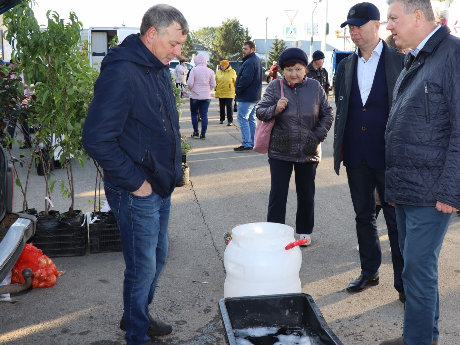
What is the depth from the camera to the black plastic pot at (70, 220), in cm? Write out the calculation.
Opposite edges: (59, 221), (84, 217)
Actual span across the view ≈ 24.4 cm
Span in the image = √((84 - 59)² + (221 - 217)²) = 25 px
Focal length ≈ 540 px
Depth = focal length × actual span / span in the image = 540 × 24.4 / 25 = 527.0 cm
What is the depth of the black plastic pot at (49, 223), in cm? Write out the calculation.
Opposite edges: (36, 223), (59, 222)
Actual span across the view ≈ 20.7 cm
Span in the image = √((59 - 36)² + (223 - 222)²) = 23 px
Depth = focal length × actual span / span in the image = 540 × 20.7 / 23 = 486.0 cm
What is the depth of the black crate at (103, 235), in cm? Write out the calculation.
Opposite edges: (89, 237), (121, 237)
Actual span across the view ≈ 30.2 cm
Span in the image = 121 - 89 = 32 px
Depth = focal length × actual span / span in the image = 540 × 30.2 / 32 = 509.6 cm
